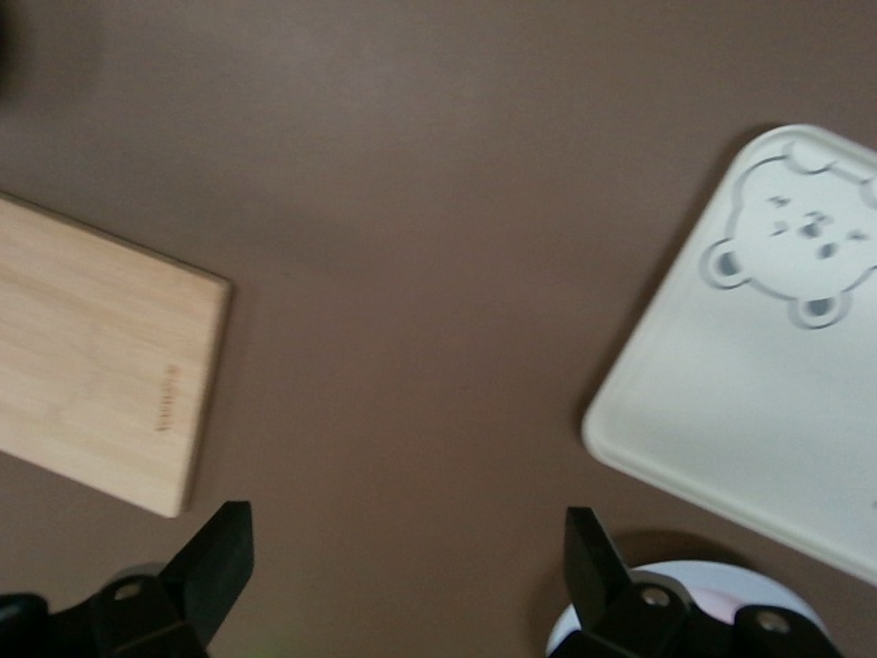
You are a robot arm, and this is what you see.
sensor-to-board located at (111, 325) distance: 43.8 cm
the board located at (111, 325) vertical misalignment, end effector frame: 4.6 cm up
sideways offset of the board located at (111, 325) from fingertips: 26.5 cm to the left
